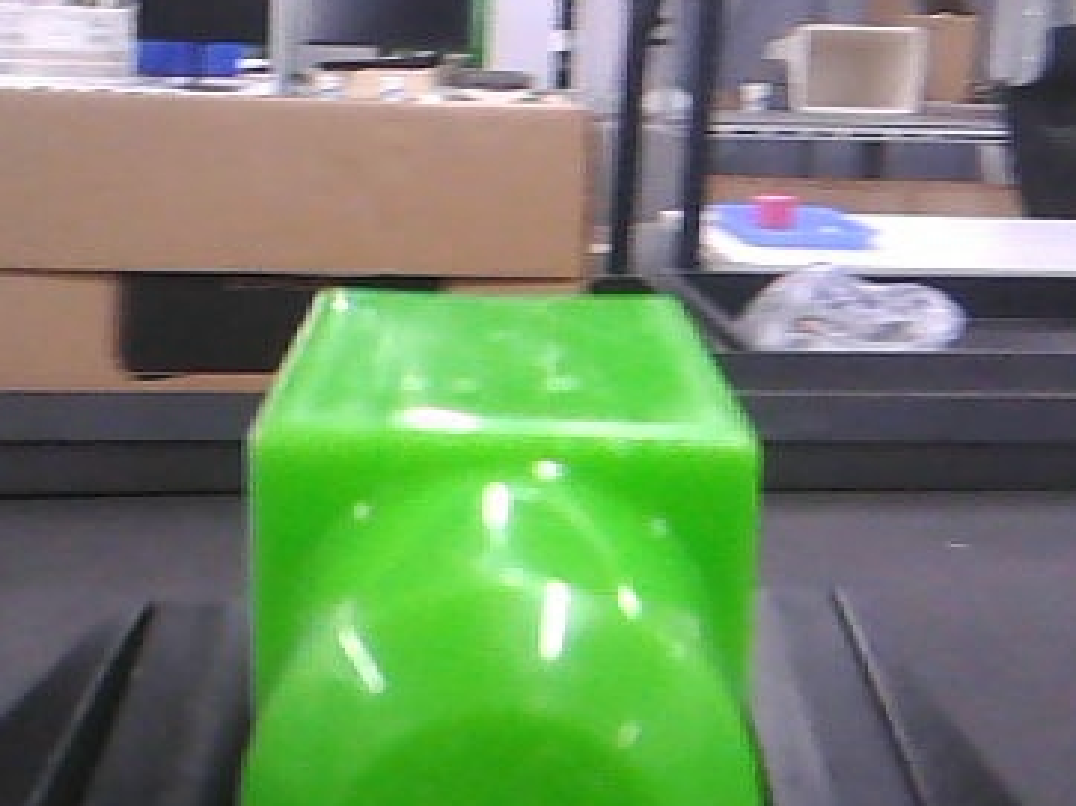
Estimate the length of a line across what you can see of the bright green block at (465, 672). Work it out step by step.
Actual size ≈ 2.9 cm
Endpoints: (257, 672), (744, 672)
Size in pixels = 744 − 257 = 487 px
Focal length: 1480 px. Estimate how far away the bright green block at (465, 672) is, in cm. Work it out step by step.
Distance = focal length × actual size / size in pixels = 1480 × 2.9 / 487 = 8.8 cm
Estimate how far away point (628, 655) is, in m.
0.09
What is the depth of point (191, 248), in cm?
106.7
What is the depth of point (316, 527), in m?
0.10
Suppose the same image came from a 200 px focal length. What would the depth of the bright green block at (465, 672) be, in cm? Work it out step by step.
Distance = focal length × actual size / size in pixels = 200 × 2.9 / 487 = 1.2 cm
